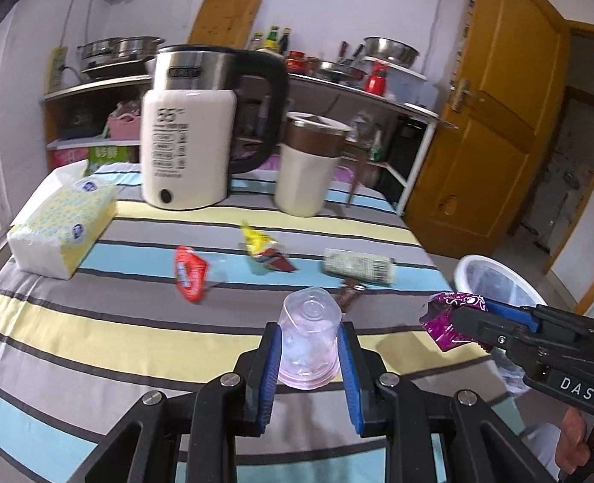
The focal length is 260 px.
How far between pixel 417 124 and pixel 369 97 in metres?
0.536

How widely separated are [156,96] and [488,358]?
495 millimetres

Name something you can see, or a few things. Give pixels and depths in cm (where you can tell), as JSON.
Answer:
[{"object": "big white kettle", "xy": [186, 142], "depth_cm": 28.4}, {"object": "brown-and-cream jug", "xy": [308, 167], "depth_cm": 32.9}, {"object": "striped tablecloth", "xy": [80, 337]}, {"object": "red jelly lid", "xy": [190, 273], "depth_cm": 20.3}, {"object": "tissue pack", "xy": [62, 227]}, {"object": "clear plastic cup", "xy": [310, 337]}]

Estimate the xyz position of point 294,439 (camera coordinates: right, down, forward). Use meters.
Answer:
(-0.003, 0.127, 0.134)

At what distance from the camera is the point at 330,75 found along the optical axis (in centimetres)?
87.3

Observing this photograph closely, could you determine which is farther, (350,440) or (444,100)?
(444,100)

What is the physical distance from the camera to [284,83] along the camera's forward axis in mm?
296

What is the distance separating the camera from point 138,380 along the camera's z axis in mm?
142

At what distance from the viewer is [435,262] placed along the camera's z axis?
133.7 cm

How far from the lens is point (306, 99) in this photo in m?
1.217

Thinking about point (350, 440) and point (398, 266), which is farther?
point (398, 266)

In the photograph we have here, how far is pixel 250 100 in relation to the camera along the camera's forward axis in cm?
111.0

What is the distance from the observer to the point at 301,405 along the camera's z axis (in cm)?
15.6

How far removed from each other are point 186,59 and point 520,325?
38.9 centimetres

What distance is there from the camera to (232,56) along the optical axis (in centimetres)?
26.2

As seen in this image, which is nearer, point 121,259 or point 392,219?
point 121,259

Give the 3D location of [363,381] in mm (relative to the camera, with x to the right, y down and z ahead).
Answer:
(21, 45, 74)

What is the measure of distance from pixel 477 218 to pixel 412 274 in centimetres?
133.4
